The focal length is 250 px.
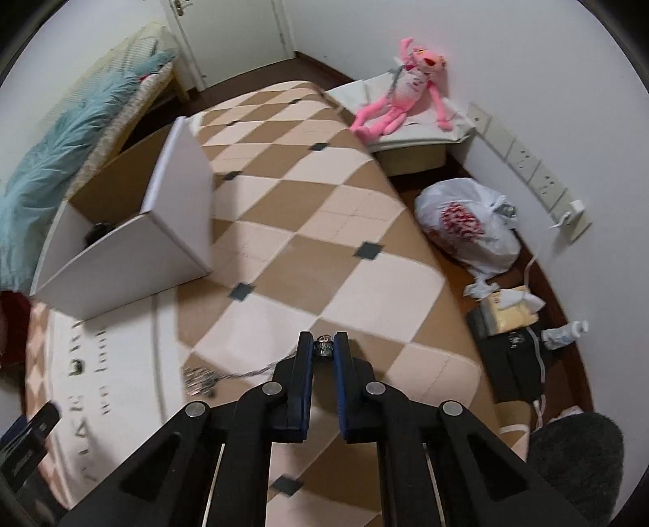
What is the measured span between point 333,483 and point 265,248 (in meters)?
0.150

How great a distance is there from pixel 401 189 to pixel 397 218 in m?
0.640

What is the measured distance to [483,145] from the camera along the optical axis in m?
0.520

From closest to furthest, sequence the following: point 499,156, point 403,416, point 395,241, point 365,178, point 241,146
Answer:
point 403,416 → point 395,241 → point 365,178 → point 241,146 → point 499,156

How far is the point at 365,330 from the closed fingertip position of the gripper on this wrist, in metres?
0.023

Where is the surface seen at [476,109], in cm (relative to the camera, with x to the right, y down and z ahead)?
(41.4, -44.9, 46.6)

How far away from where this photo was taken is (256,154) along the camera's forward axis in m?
0.216

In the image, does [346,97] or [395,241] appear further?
[346,97]

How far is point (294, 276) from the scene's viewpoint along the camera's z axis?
15.1cm

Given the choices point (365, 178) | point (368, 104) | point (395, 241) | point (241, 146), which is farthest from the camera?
point (368, 104)

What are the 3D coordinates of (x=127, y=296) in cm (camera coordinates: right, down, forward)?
(-15.5, 1.7, 15.4)

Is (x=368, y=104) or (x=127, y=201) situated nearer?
(x=127, y=201)

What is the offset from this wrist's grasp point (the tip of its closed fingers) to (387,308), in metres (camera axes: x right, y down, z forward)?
(0.034, -0.018, 0.005)

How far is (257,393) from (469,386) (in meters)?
0.108

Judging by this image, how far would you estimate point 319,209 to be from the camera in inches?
6.76

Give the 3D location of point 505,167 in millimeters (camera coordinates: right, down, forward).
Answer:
(479, -285, 481)

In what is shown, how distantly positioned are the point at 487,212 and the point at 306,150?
451 millimetres

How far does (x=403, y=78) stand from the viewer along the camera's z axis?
1.777 ft

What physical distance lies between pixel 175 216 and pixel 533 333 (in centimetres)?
70.7

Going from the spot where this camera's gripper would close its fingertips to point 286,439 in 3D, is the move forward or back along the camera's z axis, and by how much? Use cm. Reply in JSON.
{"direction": "back", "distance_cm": 6.5}

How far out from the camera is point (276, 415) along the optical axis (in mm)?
69

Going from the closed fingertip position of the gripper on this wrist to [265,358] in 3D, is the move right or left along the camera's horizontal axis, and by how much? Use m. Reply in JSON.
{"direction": "left", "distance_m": 0.033}

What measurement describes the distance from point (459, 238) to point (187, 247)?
0.526 m

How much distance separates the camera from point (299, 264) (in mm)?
155

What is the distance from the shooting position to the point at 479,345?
0.484 meters

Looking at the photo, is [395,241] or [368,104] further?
[368,104]

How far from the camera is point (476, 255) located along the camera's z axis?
20.09 inches
